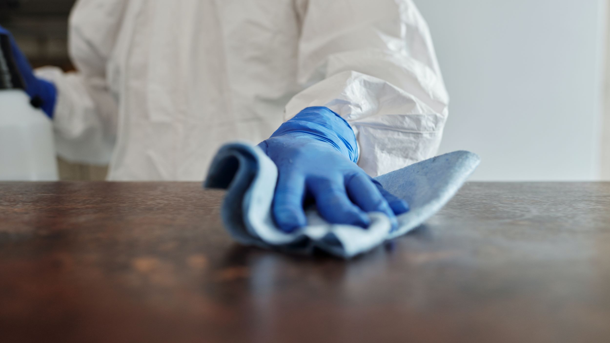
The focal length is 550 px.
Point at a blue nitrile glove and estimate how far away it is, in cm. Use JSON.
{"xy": [324, 173], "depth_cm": 64.7}
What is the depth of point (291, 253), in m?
0.541
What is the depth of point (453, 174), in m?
0.644
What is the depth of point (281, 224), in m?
0.552
